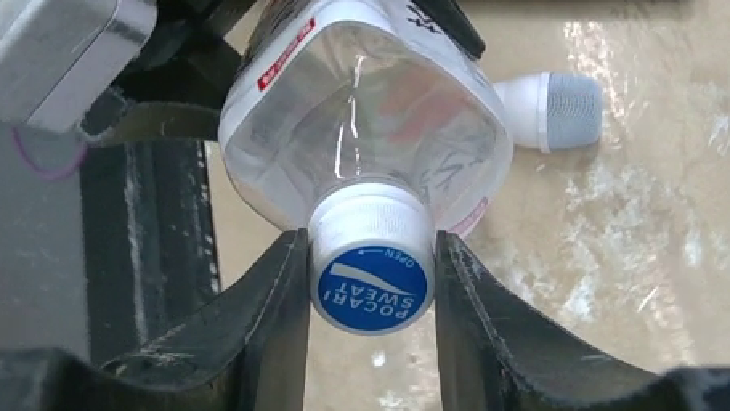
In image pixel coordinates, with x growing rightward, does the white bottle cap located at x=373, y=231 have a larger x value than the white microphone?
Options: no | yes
no
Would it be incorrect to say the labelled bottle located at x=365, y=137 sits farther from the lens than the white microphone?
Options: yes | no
yes
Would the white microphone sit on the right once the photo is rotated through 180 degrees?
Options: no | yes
no
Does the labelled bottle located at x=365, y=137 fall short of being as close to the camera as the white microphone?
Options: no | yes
no
